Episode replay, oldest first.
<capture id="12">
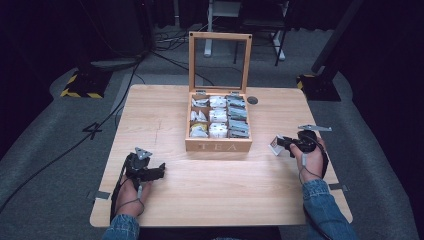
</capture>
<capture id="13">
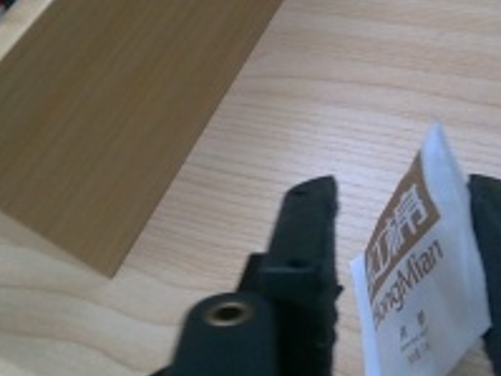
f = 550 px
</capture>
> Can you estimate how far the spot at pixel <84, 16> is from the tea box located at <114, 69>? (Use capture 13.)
1.8 centimeters
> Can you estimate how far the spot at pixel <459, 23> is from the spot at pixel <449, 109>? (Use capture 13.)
4.1 centimeters
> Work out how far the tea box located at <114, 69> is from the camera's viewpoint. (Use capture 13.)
17.7 centimeters
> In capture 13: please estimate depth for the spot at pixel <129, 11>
17.6 centimeters
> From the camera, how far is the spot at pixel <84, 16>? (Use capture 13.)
16.4 centimeters
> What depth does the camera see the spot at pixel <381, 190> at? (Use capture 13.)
17.2 centimeters
